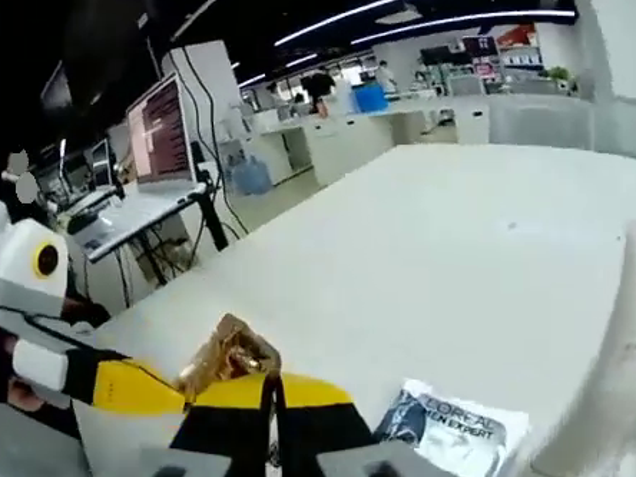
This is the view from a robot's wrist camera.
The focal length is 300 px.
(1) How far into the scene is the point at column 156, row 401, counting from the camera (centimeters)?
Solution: 11.4
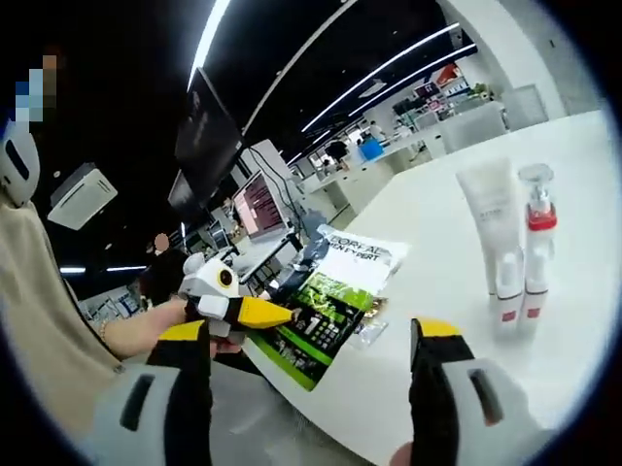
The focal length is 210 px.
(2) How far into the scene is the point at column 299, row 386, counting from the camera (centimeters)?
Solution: 26.1
